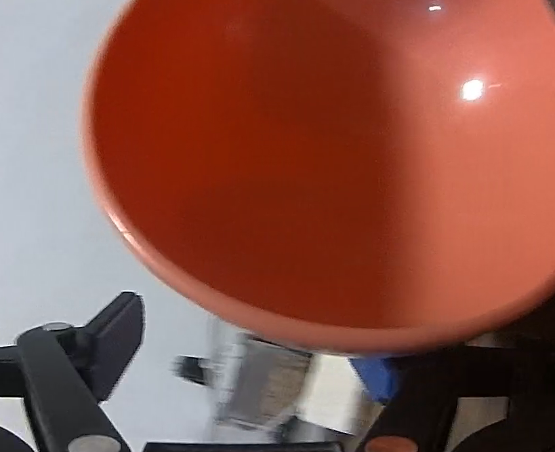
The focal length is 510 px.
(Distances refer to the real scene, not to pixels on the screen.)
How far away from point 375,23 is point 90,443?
0.133 meters

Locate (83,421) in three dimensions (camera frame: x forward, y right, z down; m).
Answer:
(0.069, -0.029, 0.030)

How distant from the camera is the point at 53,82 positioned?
877mm

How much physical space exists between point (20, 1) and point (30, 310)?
2.416ft

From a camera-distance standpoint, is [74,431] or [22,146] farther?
[22,146]

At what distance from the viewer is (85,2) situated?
3.191 feet

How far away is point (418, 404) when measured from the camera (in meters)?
0.076

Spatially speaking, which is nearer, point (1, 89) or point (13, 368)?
point (13, 368)

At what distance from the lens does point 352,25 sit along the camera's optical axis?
14.3cm

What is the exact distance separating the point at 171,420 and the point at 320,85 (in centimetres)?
63.0

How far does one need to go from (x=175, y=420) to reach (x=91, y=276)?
0.253 meters

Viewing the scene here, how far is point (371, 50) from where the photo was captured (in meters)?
0.143

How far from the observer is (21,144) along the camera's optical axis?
0.822 m

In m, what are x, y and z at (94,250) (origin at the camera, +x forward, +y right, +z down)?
(0.755, -0.285, 0.041)

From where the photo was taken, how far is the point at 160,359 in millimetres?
698

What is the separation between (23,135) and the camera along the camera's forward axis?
828 mm

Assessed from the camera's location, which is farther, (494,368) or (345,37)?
(345,37)

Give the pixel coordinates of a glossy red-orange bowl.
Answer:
[339, 126]
